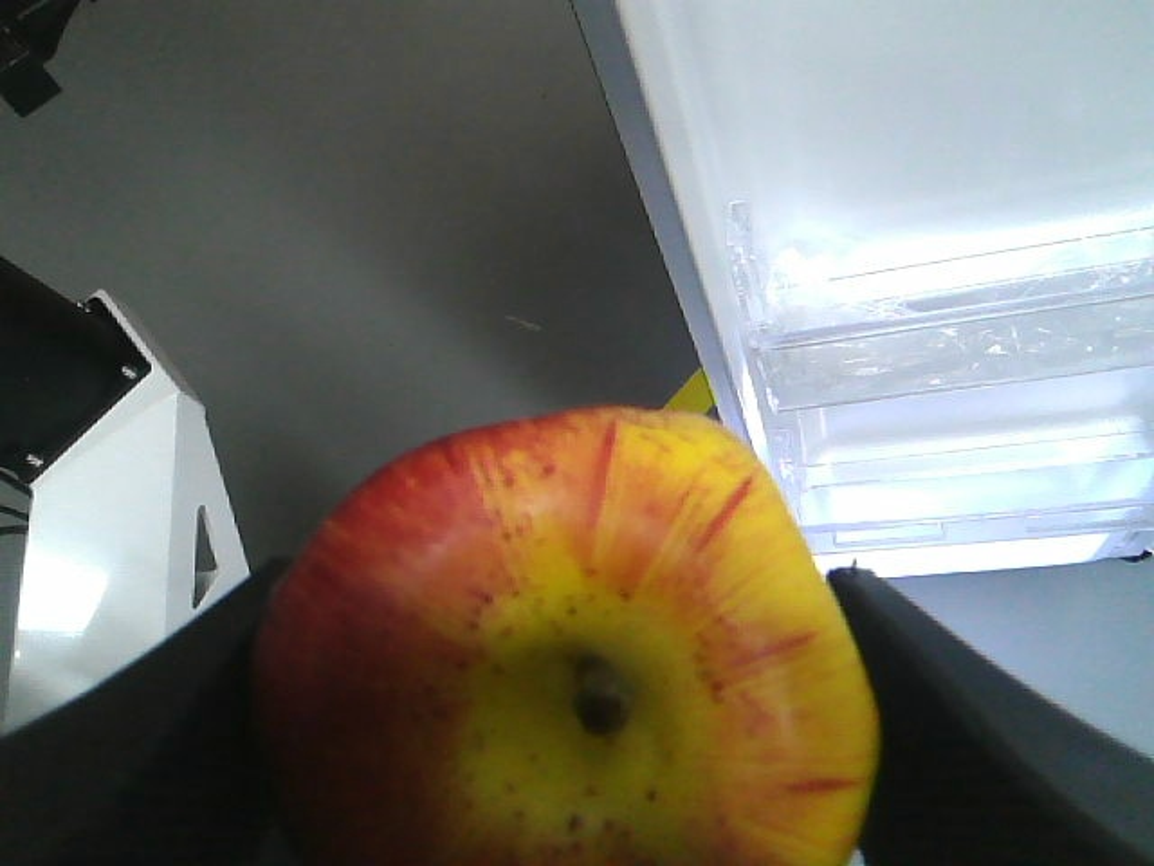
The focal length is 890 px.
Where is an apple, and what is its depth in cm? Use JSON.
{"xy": [568, 648], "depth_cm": 8.7}
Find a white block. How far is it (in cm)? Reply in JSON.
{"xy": [109, 525], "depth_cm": 46.6}
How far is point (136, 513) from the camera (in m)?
0.469
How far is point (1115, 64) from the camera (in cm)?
37.5
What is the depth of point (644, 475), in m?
0.094
